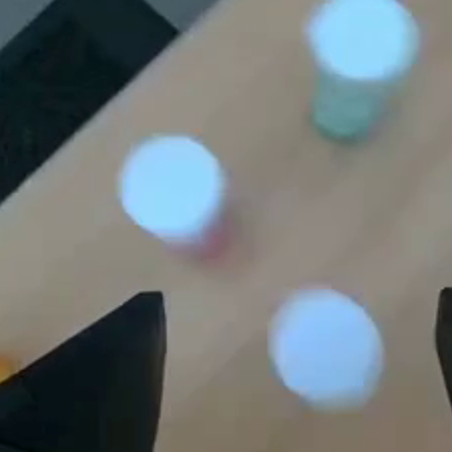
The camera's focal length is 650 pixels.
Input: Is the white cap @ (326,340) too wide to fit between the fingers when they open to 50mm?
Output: no
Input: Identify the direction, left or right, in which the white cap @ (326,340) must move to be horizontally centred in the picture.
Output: left
